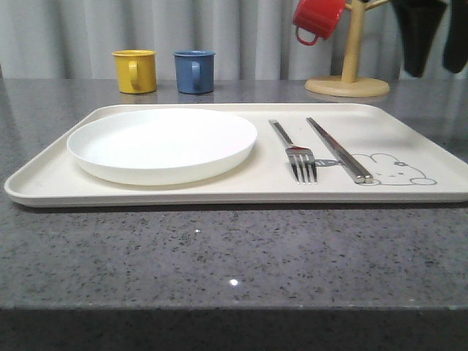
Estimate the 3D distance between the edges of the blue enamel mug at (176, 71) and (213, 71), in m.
0.06
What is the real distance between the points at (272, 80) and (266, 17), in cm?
12.3
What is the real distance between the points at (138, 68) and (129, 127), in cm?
23.2
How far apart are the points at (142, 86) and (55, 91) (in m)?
0.28
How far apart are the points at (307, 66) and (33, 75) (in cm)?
58.5
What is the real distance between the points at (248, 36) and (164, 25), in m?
0.19
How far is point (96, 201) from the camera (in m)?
0.26
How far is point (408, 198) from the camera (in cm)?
26.3
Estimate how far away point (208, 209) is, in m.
0.27
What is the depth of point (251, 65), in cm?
81.5
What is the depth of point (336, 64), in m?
0.82
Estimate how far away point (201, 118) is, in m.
0.44
